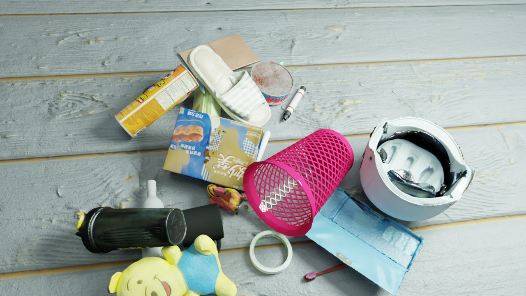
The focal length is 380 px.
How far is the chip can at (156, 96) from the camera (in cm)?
97.0
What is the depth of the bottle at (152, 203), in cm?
83.0
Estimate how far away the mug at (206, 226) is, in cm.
81.8
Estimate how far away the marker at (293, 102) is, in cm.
107.7
